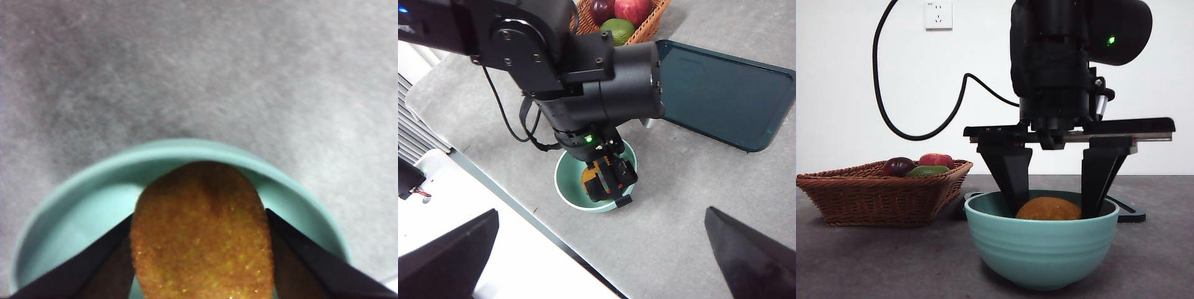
> Does the dark flat tray located at (722, 93) fall at a range of less than 20cm from the camera? Reply YES or NO.
NO.
> Estimate the distance between the camera and the spot at pixel (583, 119).
Approximately 26.0cm.
> Does the camera see the spot at pixel (715, 171) at a greater distance than the spot at pixel (703, 90)? Reply YES or NO.
NO.
> In three-dimensional space, how far apart are the spot at pixel (583, 119) and the dark flat tray located at (722, 93)?
Approximately 29.9cm.
